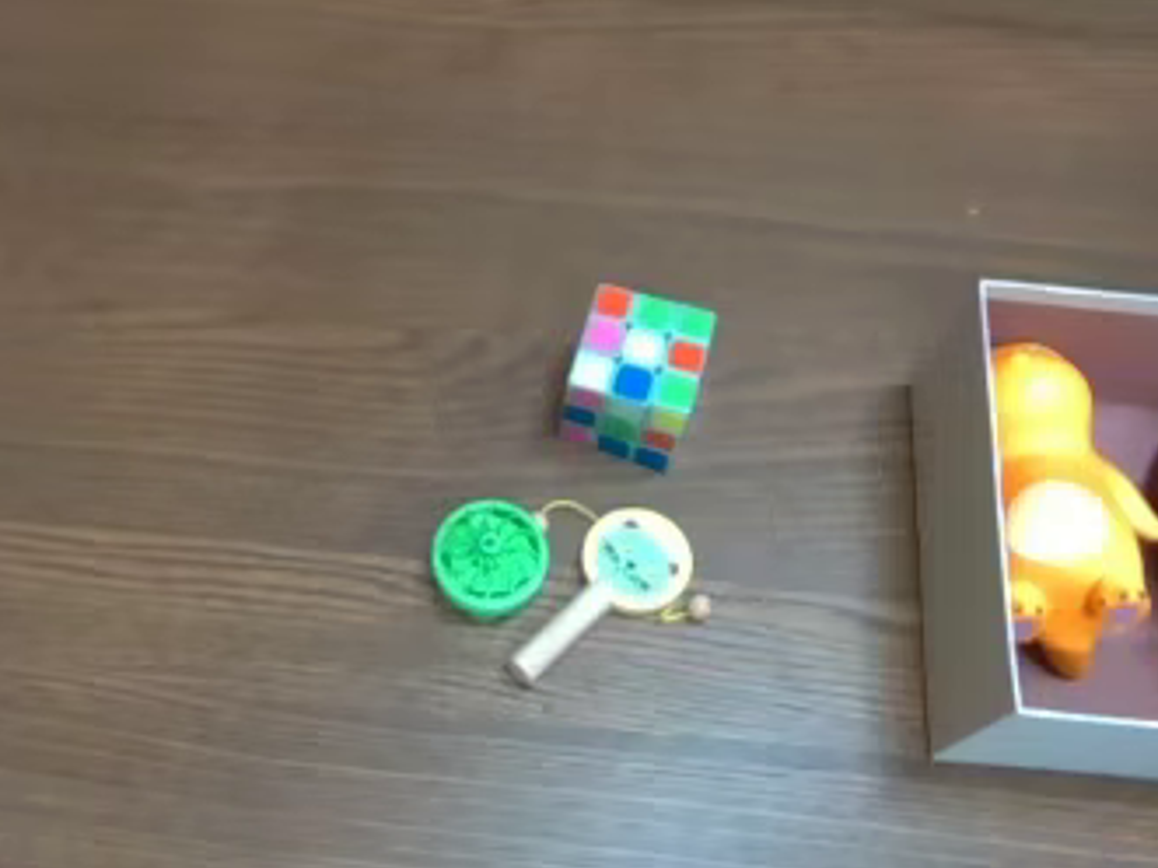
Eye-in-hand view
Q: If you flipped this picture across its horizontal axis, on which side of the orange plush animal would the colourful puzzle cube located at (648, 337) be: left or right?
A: Left.
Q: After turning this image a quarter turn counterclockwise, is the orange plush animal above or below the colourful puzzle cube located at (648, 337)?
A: Above.
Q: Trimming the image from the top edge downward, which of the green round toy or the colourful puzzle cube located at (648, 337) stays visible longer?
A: The green round toy.
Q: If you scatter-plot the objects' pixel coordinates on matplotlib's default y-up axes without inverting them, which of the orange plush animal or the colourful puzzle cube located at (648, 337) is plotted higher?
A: The orange plush animal.
